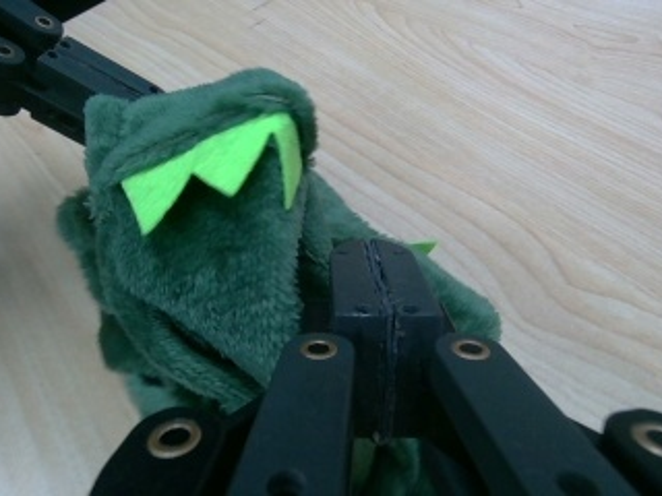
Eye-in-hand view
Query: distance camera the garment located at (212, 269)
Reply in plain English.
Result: Looking through the camera, the garment located at (212, 269) is about 0.098 meters away.
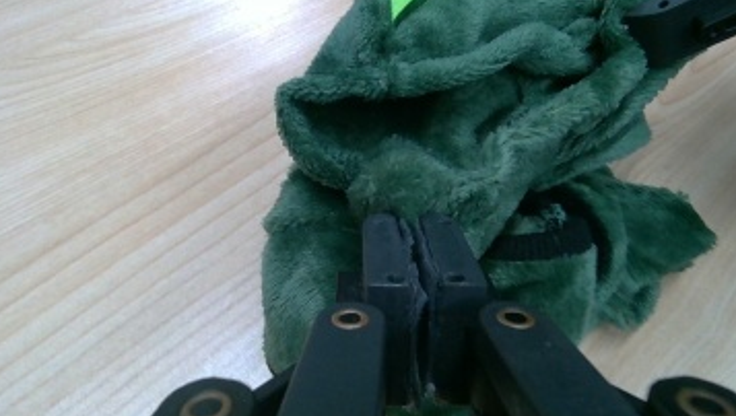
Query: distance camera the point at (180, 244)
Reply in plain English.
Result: Looking through the camera, the point at (180, 244) is about 0.181 meters away.
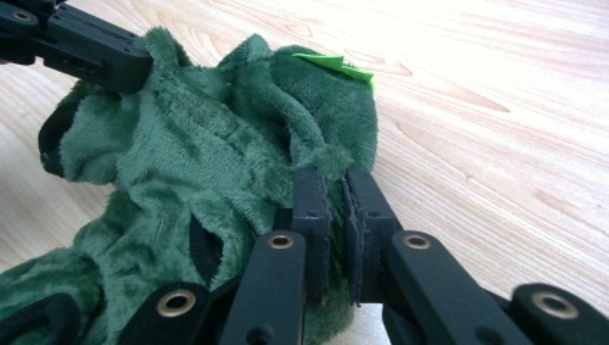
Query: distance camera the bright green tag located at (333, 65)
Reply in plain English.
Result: Looking through the camera, the bright green tag located at (333, 65) is about 0.136 meters away.
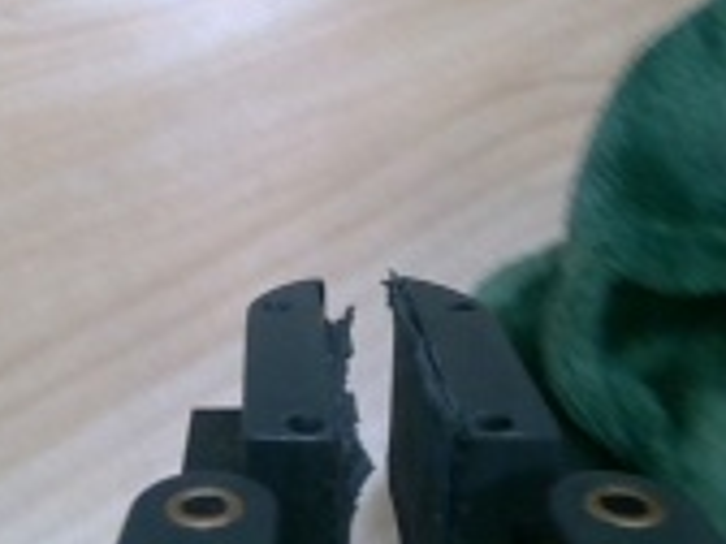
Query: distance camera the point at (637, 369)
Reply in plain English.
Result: Looking through the camera, the point at (637, 369) is about 0.162 meters away.
